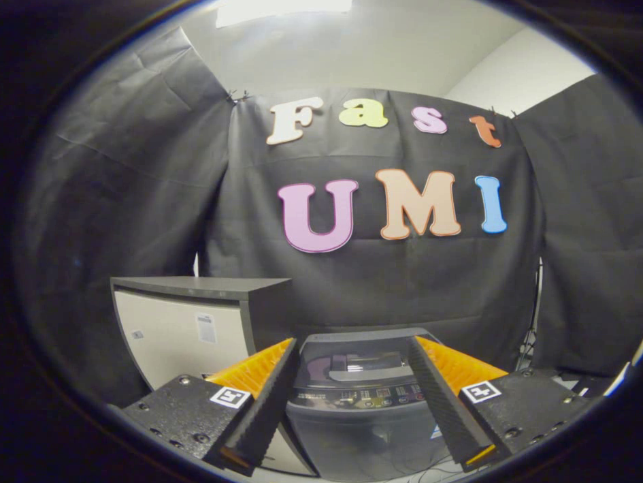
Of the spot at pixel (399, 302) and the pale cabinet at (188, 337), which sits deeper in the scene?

the spot at pixel (399, 302)

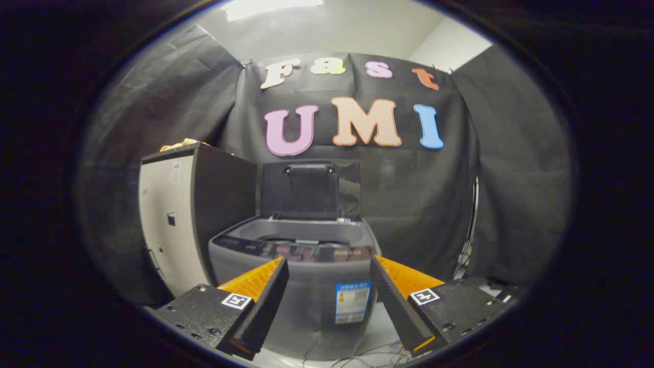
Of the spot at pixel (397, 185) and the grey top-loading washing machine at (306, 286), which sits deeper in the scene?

the spot at pixel (397, 185)

